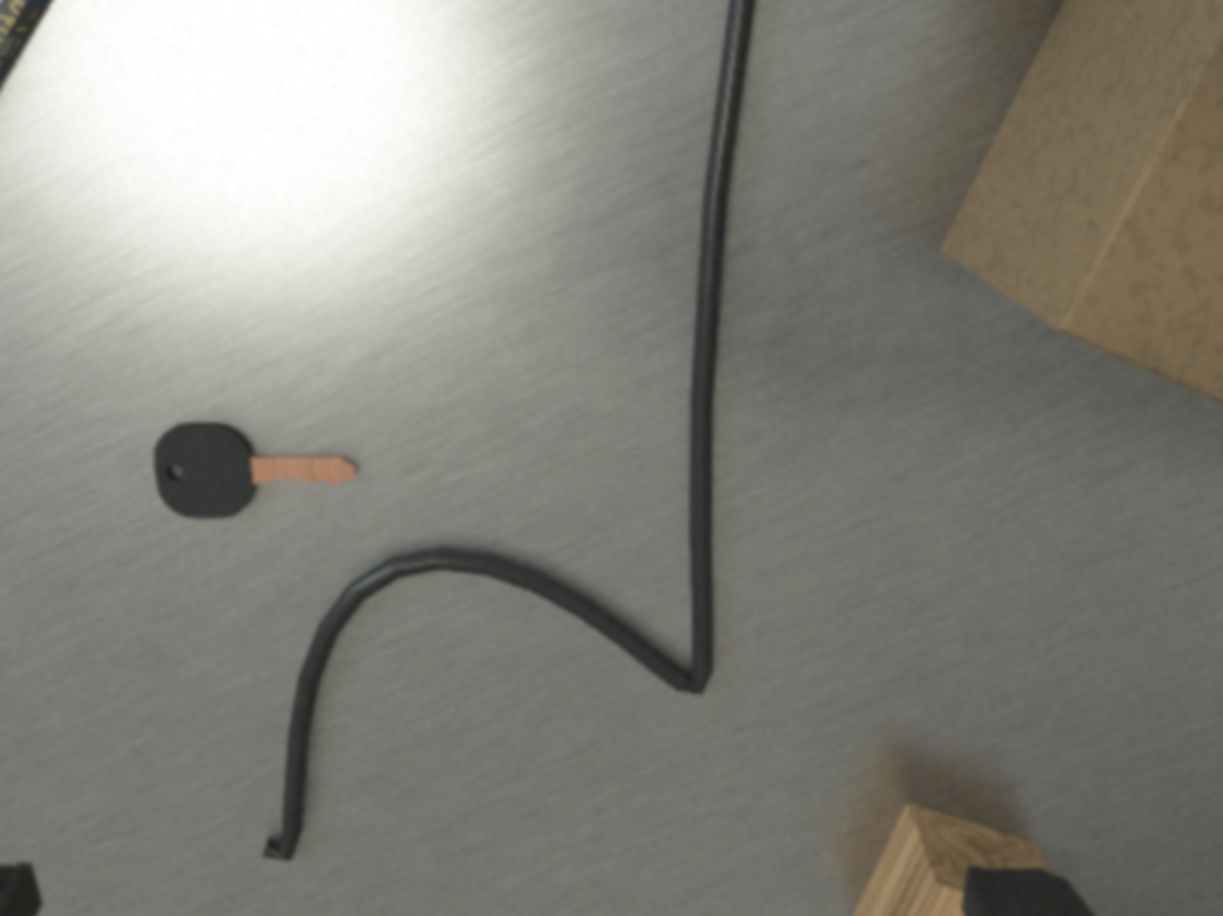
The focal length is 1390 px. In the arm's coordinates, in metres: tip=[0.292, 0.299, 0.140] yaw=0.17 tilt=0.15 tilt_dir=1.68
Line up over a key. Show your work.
Key: pixel (227, 468)
Going straight down, the gripper lands at: (587, 300)
Error right in the picture ≈ -0.085 m
Error up in the picture ≈ -0.039 m
Picture right, in the arm's axes = (cos(yaw), sin(yaw)) = (cos(0.17), sin(0.17)) = (0.986, 0.169)
Picture up, in the arm's axes = (-sin(yaw), cos(yaw)) = (-0.169, 0.986)
Move = error right × picture right + error up × picture up = -0.085 × (0.986, 0.169) + (-0.039) × (-0.169, 0.986) = (-0.077, -0.053) m
New position = tip + move = (0.292, 0.299) + (-0.077, -0.053) = (0.215, 0.246) m
Length of the move = √((-0.077)² + (-0.053)²) = 0.093 m
Already lined up (within 0.02 m)? 0.093 ≥ 0.02, so no
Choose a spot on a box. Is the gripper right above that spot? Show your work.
Box: pixel (1186, 168)
Going straight down, the gripper lands at: (587, 300)
Error right in the picture ≈ 0.097 m
Error up in the picture ≈ 0.038 m
Picture right, in the arm's axes = (cos(yaw), sin(yaw)) = (cos(0.17), sin(0.17)) = (0.986, 0.169)
Picture up, in the arm's axes = (-sin(yaw), cos(yaw)) = (-0.169, 0.986)
Move = error right × picture right + error up × picture up = 0.097 × (0.986, 0.169) + 0.038 × (-0.169, 0.986) = (0.089, 0.054) m
New position = tip + move = (0.292, 0.299) + (0.089, 0.054) = (0.381, 0.353) m
Length of the move = √(0.089² + 0.054²) = 0.104 m
Lined up (within 0.02 m)? 0.104 ≥ 0.02, so no
